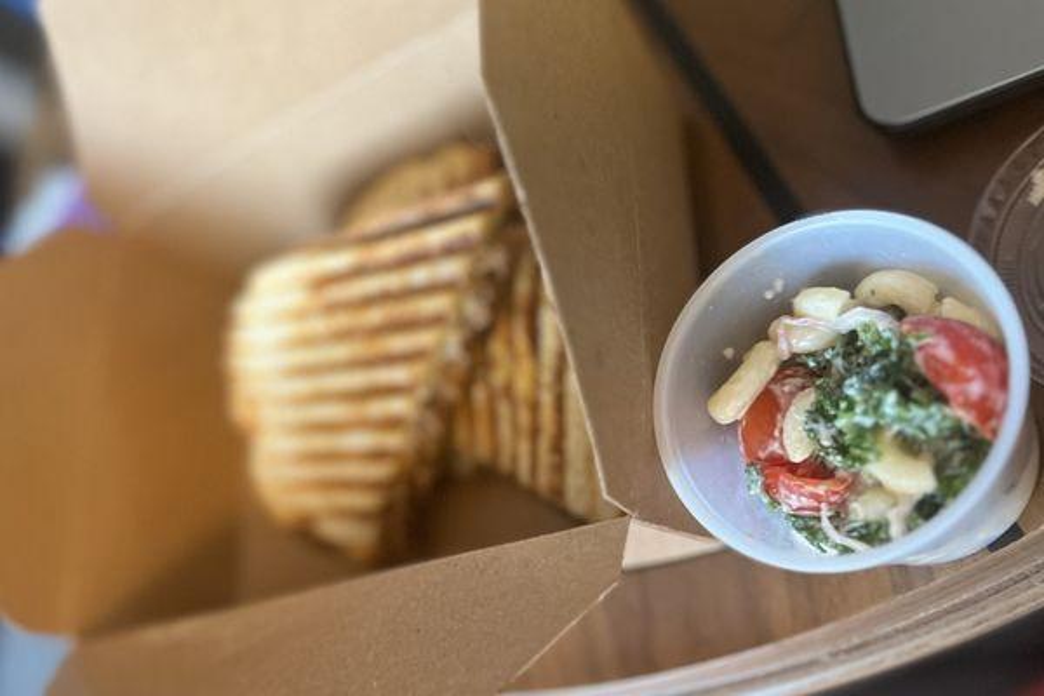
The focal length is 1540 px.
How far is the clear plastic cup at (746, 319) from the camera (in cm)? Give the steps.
Edge pixels: (653, 391), (1031, 391)
Physical size ≈ 7.7 cm
Size in the image = 1031 - 653 = 378 px
Distance from the camera = focal length * physical size / size in the image = 1540 * 7.7 / 378 = 31.4 cm
